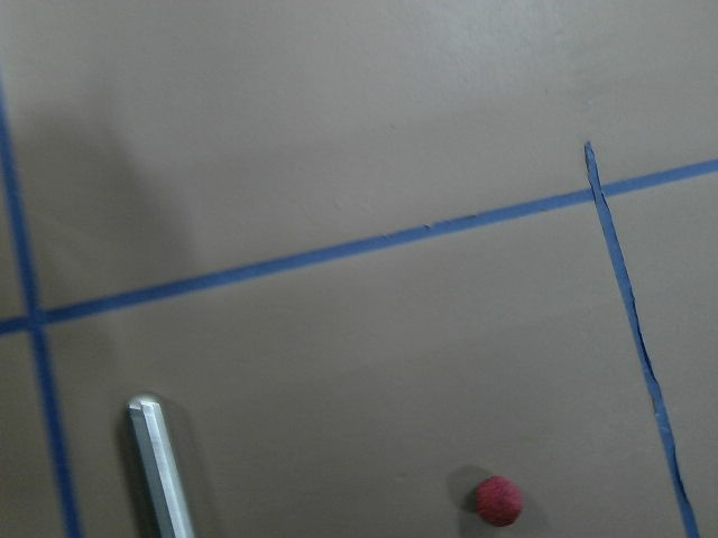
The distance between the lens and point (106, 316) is 33.4 centimetres.
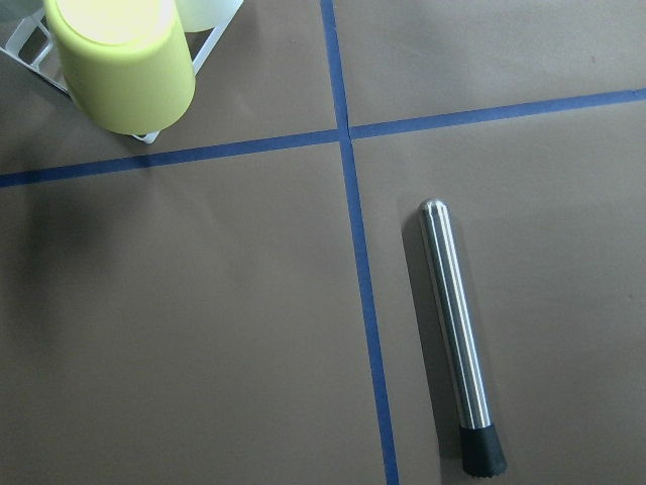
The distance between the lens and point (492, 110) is 37.2 centimetres.
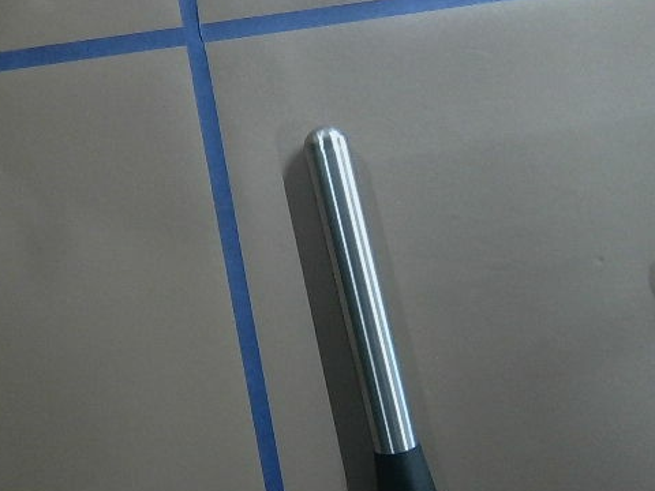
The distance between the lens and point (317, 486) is 34.3 centimetres.
